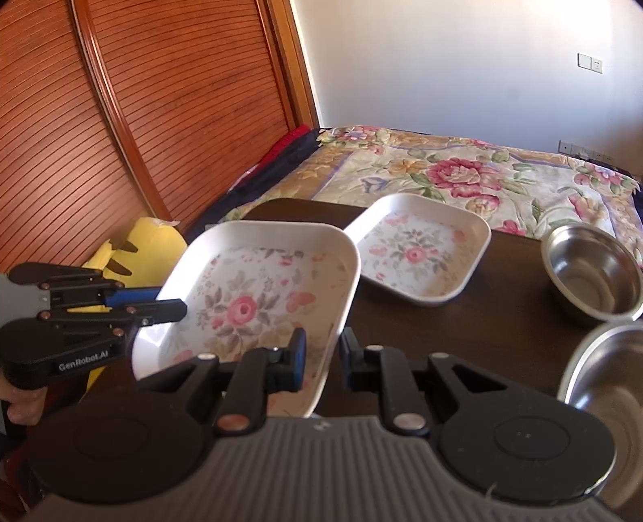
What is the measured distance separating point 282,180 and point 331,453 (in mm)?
1030

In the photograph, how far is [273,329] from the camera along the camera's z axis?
17.2cm

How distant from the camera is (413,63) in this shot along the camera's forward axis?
1.558 metres

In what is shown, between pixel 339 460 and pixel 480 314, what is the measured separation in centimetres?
24.7

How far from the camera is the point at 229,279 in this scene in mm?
208

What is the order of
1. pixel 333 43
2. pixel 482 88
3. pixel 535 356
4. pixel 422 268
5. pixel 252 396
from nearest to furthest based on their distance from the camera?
pixel 252 396
pixel 535 356
pixel 422 268
pixel 482 88
pixel 333 43

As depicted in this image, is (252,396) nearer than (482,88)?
Yes

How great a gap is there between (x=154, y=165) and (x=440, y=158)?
3.239 feet

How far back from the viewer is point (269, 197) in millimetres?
922

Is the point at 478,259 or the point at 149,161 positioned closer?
the point at 478,259

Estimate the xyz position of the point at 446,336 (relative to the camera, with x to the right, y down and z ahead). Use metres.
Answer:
(0.109, 0.065, 0.240)

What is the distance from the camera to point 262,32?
0.907m

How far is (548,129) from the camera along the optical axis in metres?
1.336

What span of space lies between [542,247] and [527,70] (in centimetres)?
177.4

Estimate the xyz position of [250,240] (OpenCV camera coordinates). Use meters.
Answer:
(-0.053, -0.016, 0.221)

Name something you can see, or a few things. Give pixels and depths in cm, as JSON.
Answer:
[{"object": "yellow plush toy", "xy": [140, 246], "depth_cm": 62.3}, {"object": "wooden slatted door", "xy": [160, 99], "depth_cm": 68.9}]

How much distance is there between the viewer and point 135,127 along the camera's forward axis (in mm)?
654

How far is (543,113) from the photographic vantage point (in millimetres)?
1295
